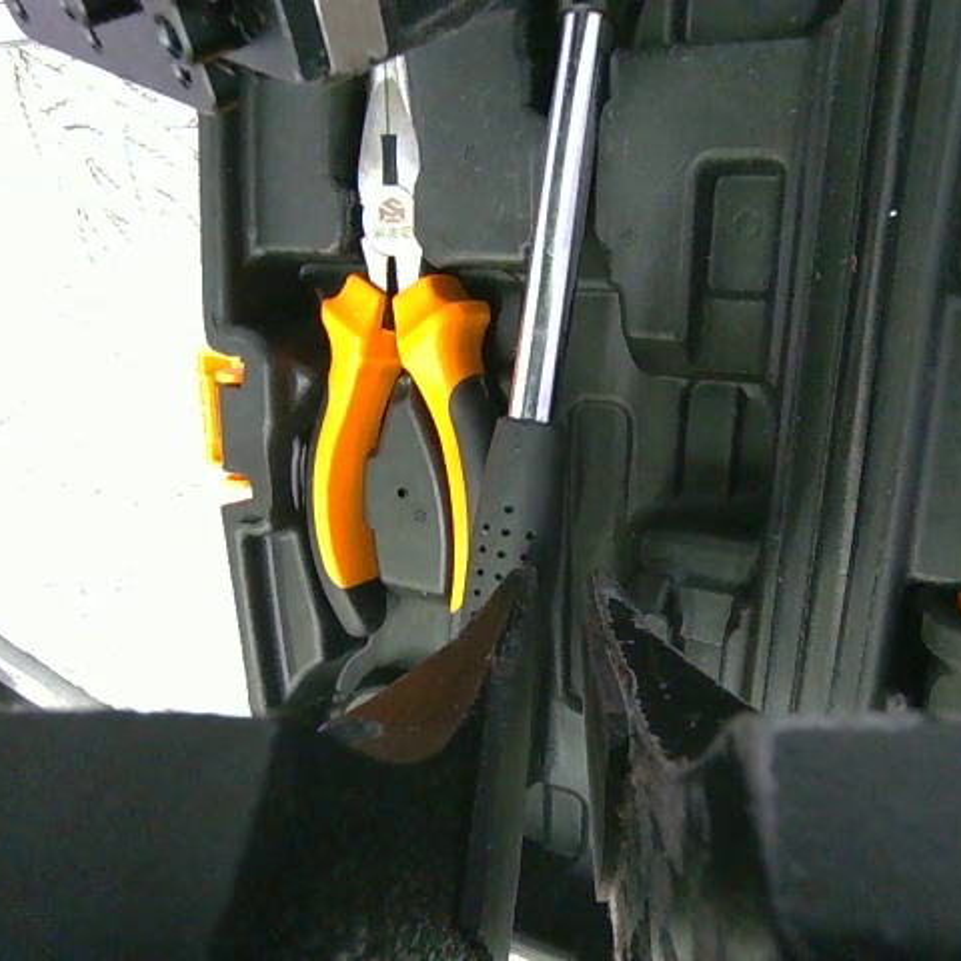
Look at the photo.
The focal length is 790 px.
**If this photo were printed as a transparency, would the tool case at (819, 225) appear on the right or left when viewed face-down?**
Left.

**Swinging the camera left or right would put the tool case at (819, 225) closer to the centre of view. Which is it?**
Right.

